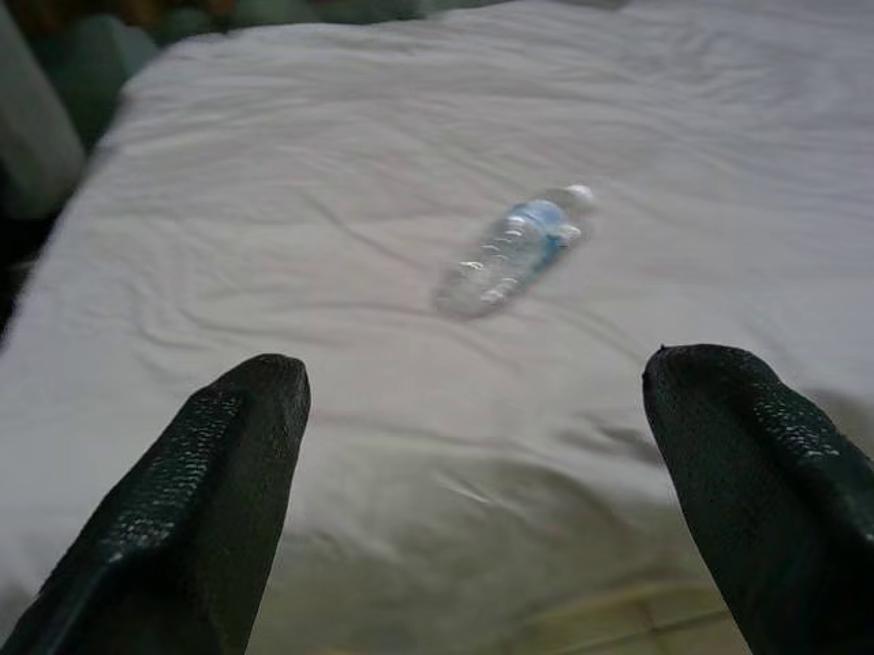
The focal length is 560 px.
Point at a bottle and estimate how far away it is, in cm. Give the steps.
Location: (523, 242)
Endpoints: (493, 225), (536, 274)
Size in pixels = sqrt((536 - 493)**2 + (274 - 225)**2) = 65 px
True size ~ 6.0 cm
Depth = focal length * true size / size in pixels = 560 * 6.0 / 65 = 51.7 cm
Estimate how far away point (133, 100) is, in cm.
84.9
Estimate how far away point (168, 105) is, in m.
0.825
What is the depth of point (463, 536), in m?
0.366
